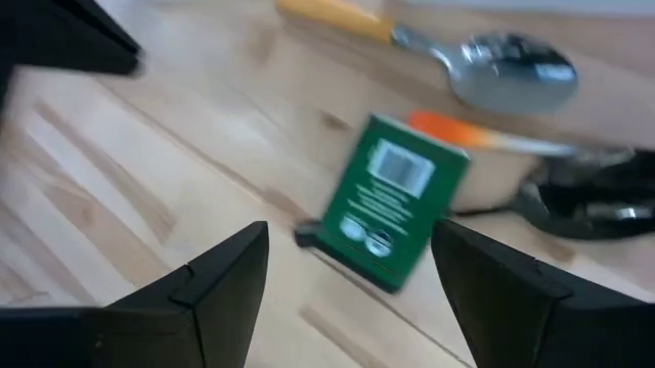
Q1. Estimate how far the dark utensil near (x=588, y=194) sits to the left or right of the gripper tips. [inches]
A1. Roughly 4.3in right for the dark utensil near (x=588, y=194).

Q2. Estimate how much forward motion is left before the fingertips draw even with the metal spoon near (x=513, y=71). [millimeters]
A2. That'd be 75mm.

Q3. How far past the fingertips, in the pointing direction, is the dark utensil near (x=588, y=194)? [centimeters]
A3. Still 4.3cm.

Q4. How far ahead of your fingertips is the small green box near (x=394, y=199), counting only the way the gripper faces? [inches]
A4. The small green box near (x=394, y=199) is 2.5in ahead.

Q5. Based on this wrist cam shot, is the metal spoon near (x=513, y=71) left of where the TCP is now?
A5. Nope

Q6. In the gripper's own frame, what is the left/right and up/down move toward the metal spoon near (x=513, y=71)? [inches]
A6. It's 3.2in right and 2.0in up in the gripper's frame.

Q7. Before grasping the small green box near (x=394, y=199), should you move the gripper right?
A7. Yep

